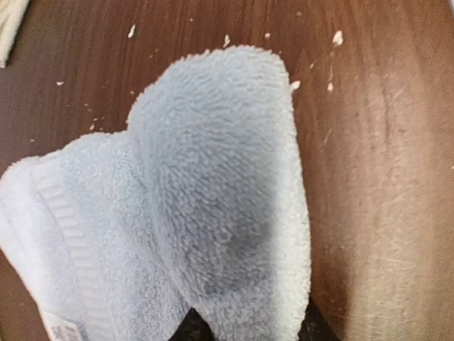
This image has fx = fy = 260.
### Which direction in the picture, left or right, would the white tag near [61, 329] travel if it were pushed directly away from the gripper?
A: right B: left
B

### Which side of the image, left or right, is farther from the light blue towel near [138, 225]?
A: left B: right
B

